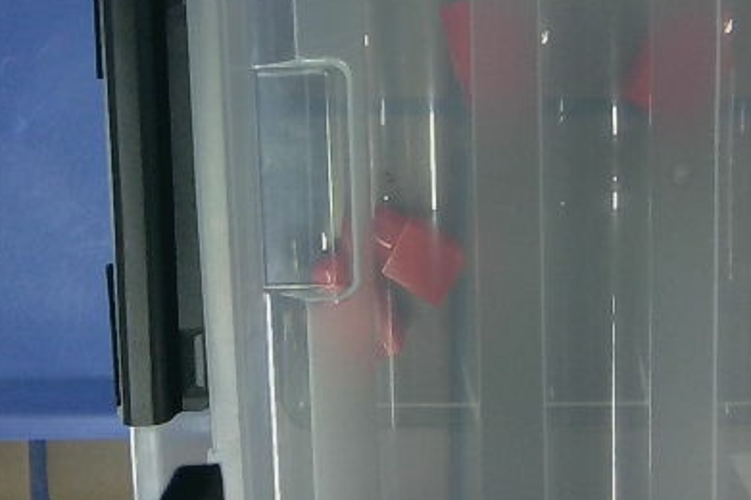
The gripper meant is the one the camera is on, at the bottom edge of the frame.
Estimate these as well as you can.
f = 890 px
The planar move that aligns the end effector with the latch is 106 mm left and 39 mm up.
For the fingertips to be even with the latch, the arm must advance 148 mm.
